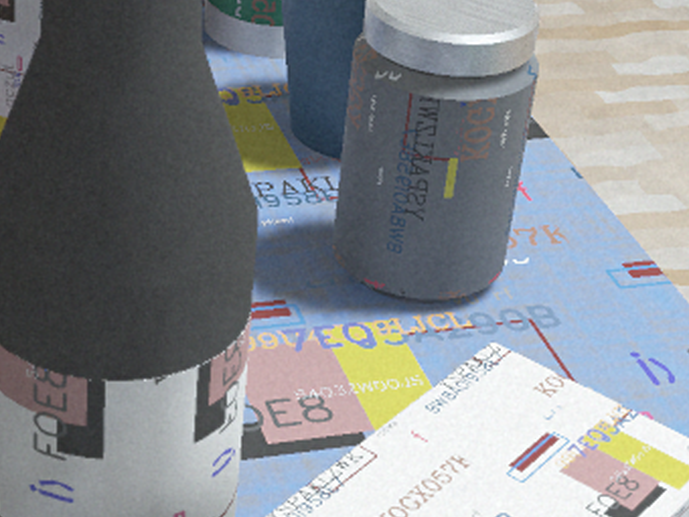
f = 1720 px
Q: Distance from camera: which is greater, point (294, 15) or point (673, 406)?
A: point (294, 15)
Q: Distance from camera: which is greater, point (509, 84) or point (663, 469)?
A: point (509, 84)
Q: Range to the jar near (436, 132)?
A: approximately 54.6 centimetres
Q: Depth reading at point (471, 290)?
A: approximately 58.5 centimetres
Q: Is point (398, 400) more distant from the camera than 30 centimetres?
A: yep
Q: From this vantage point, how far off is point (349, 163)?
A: approximately 57.3 centimetres
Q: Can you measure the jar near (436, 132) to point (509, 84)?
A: approximately 2.7 centimetres
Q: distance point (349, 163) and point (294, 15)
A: approximately 9.1 centimetres
